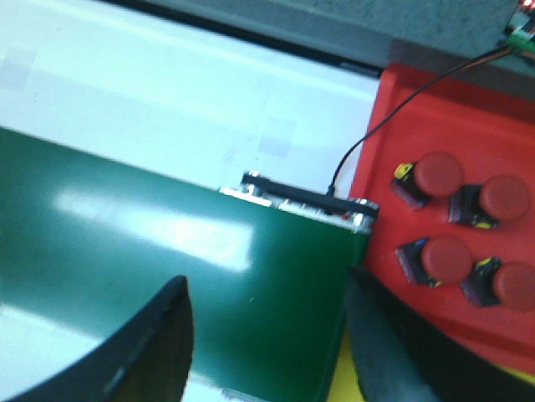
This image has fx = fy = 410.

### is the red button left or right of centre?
right

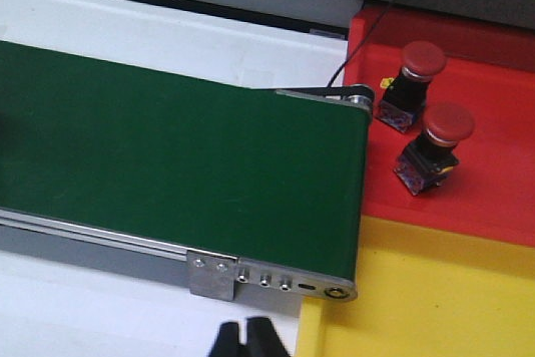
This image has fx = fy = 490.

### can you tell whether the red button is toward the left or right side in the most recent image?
right

